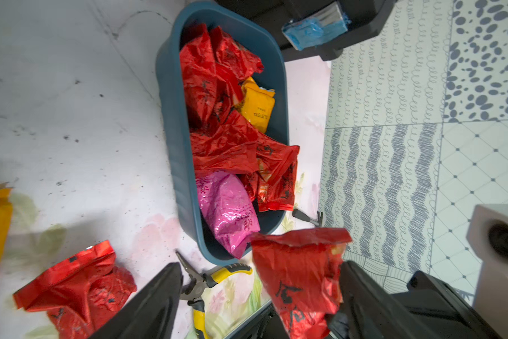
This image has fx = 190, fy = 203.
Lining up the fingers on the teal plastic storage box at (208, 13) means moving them 4.6 centimeters to the left and 12.5 centimeters up.
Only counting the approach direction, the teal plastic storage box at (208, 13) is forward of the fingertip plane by 14.7 centimeters.
